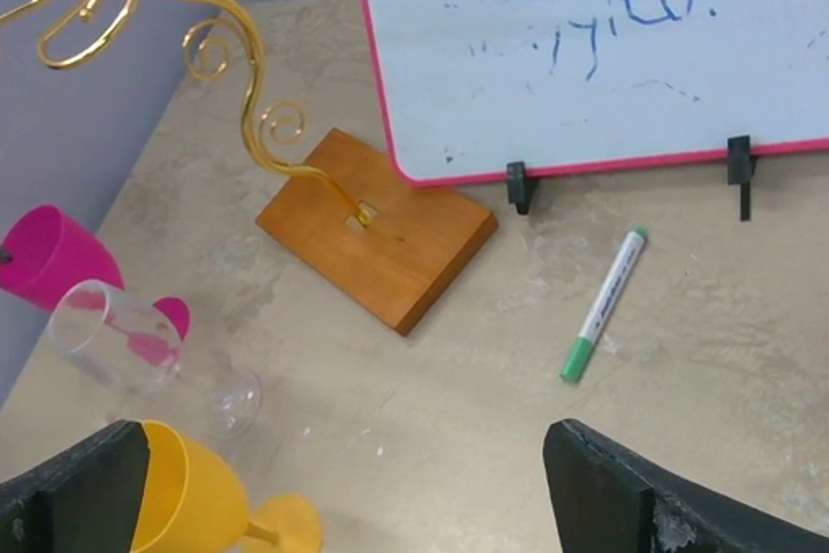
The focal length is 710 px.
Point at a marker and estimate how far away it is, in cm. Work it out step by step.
Pixel: (635, 242)
Opposite edges: (567, 381), (641, 228)
Span in the image = √((641 - 567)² + (381 - 228)²) = 170 px
Physical span ≈ 12.3 cm
Distance from the camera = focal length · physical span / span in the image = 710 · 12.3 / 170 = 51.4 cm
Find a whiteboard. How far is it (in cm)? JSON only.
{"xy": [591, 62], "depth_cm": 48.6}
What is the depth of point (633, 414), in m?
0.47
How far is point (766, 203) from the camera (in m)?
0.48
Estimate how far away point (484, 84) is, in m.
0.53
